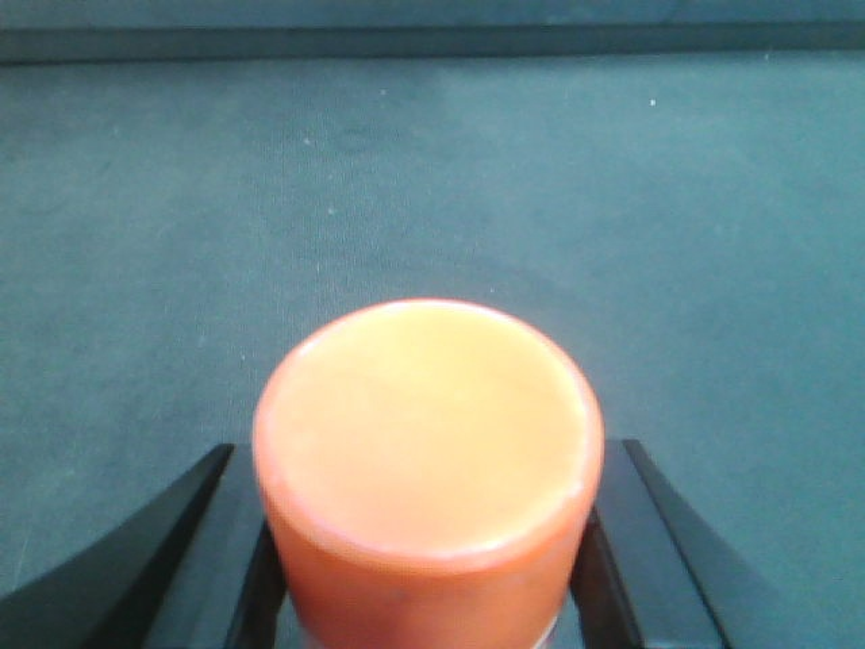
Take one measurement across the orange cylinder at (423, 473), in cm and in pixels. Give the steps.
Real size ≈ 4.3 cm
Edges: (257, 473), (599, 473)
Size in pixels = 599 - 257 = 342 px
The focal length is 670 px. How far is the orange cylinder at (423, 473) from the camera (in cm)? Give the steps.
Depth = focal length * real size / size in pixels = 670 * 4.3 / 342 = 8.4 cm
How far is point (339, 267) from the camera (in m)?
0.584
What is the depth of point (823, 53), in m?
0.886
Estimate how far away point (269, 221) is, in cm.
62.2
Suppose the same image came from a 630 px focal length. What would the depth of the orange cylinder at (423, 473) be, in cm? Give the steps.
Depth = focal length * real size / size in pixels = 630 * 4.3 / 342 = 7.9 cm
